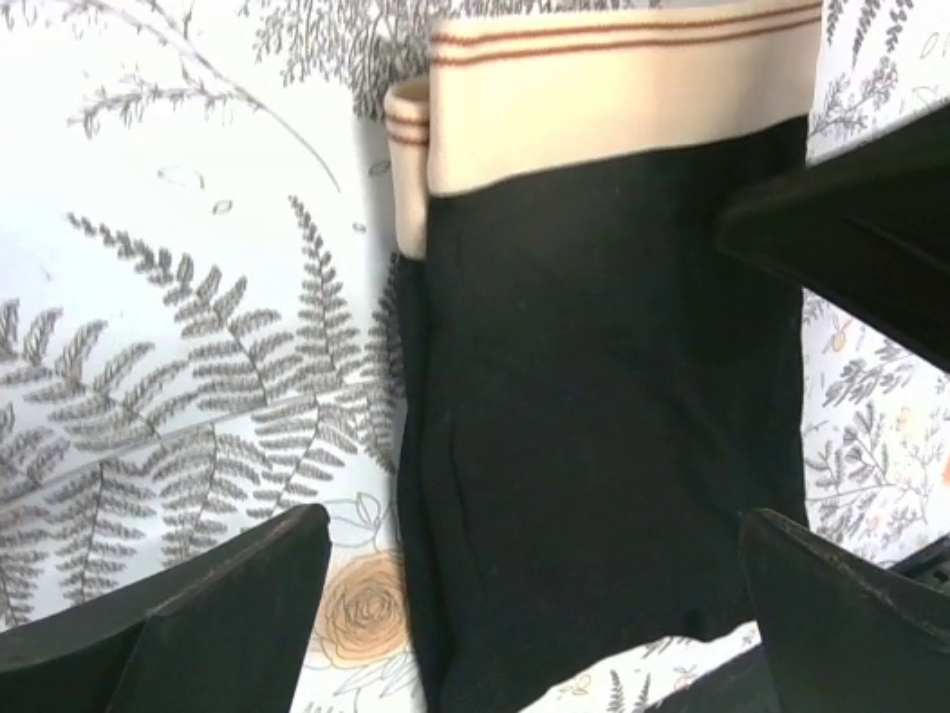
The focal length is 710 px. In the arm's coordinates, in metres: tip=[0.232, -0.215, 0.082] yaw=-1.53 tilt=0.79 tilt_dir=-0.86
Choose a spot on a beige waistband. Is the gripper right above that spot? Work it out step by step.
Beige waistband: at (528, 94)
Where the gripper would land: (404, 439)
Error right in the image ≈ 0.031 m
Error up in the image ≈ 0.084 m
Image right, in the arm's axes = (cos(yaw), sin(yaw)) = (cos(-1.53), sin(-1.53)) = (0.041, -0.999)
Image up, in the arm's axes = (-sin(yaw), cos(yaw)) = (0.999, 0.041)
Move = error right · image right + error up · image up = 0.031 · (0.041, -0.999) + 0.084 · (0.999, 0.041) = (0.085, -0.028) m
New position = tip + move = (0.232, -0.215) + (0.085, -0.028) = (0.317, -0.243) m
Length of the move = √(0.085² + (-0.028)²) = 0.089 m
Lined up (within 0.02 m)? 0.089 ≥ 0.02, so no
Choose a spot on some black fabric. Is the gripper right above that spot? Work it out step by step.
Black fabric: at (609, 392)
Where the gripper would land: (404, 439)
Error right in the image ≈ 0.071 m
Error up in the image ≈ -0.002 m
Image right, in the arm's axes = (cos(yaw), sin(yaw)) = (cos(-1.53), sin(-1.53)) = (0.041, -0.999)
Image up, in the arm's axes = (-sin(yaw), cos(yaw)) = (0.999, 0.041)
Move = error right · image right + error up · image up = 0.071 · (0.041, -0.999) + (-0.002) · (0.999, 0.041) = (0.001, -0.071) m
New position = tip + move = (0.232, -0.215) + (0.001, -0.071) = (0.233, -0.286) m
Length of the move = √(0.001² + (-0.071)²) = 0.071 m
Lined up (within 0.02 m)? 0.071 ≥ 0.02, so no
